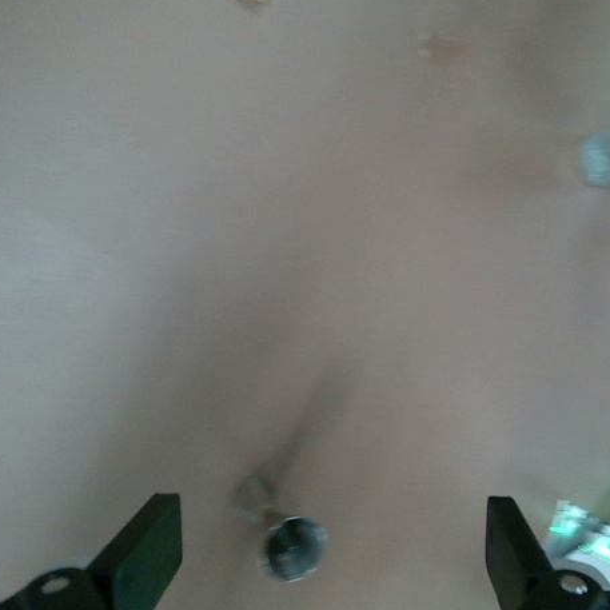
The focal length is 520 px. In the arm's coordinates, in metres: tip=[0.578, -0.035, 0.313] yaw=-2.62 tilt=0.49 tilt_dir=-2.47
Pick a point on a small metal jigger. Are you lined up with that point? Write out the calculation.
Small metal jigger: at (294, 543)
Going straight down, the gripper lands at: (186, 377)
Error right in the image ≈ 0.056 m
Error up in the image ≈ -0.113 m
Image right, in the arm's axes = (cos(yaw), sin(yaw)) = (cos(-2.62), sin(-2.62)) = (-0.867, -0.498)
Image up, in the arm's axes = (-sin(yaw), cos(yaw)) = (0.498, -0.867)
Move = error right * image right + error up * image up = 0.056 * (-0.867, -0.498) + (-0.113) * (0.498, -0.867) = (-0.105, 0.070) m
Goal = tip + move = (0.578, -0.035) + (-0.105, 0.070) = (0.473, 0.035) m
Length of the move = sqrt((-0.105)^2 + 0.070^2) = 0.126 m
Lined up (within 0.02 m)? 0.126 >= 0.02, so no
